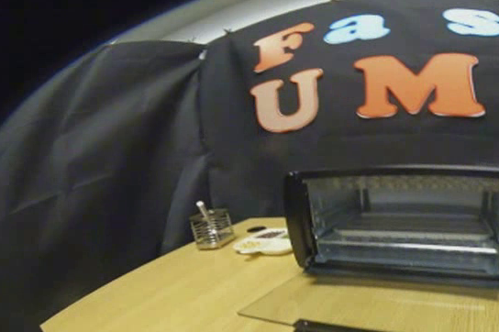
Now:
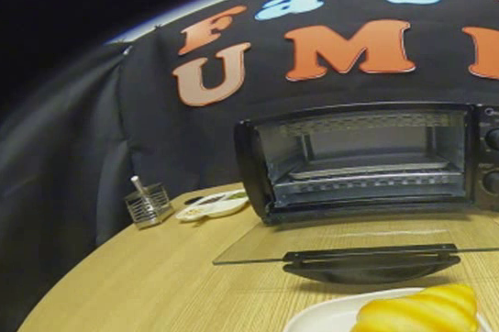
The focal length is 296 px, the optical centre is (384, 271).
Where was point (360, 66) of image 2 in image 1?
[429, 107]
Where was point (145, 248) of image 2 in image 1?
[198, 270]
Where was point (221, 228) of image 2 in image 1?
[269, 268]
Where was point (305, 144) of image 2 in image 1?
[362, 193]
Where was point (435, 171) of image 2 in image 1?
[473, 244]
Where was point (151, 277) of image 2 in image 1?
[192, 302]
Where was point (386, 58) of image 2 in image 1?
[455, 99]
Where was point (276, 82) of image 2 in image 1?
[348, 117]
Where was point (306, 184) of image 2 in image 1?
[347, 245]
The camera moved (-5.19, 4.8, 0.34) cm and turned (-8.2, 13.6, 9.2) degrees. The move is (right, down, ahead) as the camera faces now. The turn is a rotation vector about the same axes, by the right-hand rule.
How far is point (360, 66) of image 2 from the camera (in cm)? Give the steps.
Match in image 1: (429, 107)
Lens distortion: too large to triangulate
Estimated depth ≈ 63.3 cm
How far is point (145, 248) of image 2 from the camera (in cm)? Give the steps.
Match in image 1: (198, 270)
Lens distortion: too large to triangulate
Estimated depth ≈ 41.0 cm
